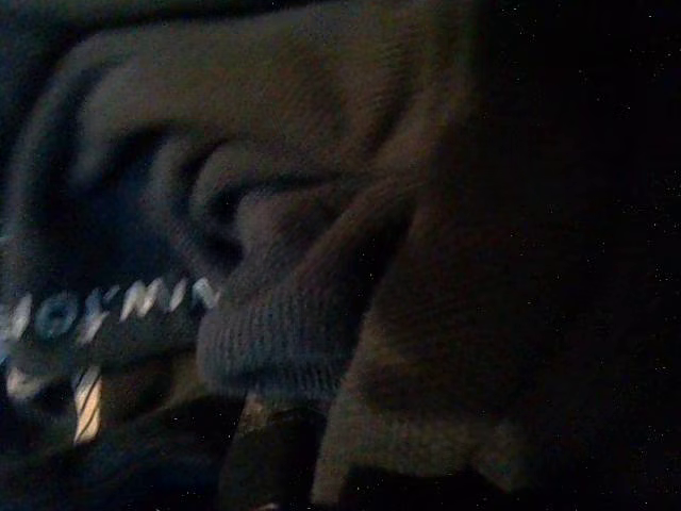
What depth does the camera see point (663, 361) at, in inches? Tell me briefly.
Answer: The z-distance from the camera to point (663, 361) is 3.1 inches.
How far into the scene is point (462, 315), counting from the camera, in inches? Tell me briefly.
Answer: Point (462, 315) appears at a camera distance of 3.0 inches.
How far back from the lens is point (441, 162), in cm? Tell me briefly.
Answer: The depth of point (441, 162) is 8.3 centimetres.
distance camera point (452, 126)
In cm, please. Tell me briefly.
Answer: From where the picture was taken, point (452, 126) is about 8.6 centimetres away.
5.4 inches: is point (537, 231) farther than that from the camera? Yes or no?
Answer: No.
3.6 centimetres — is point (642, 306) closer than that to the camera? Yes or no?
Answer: No.
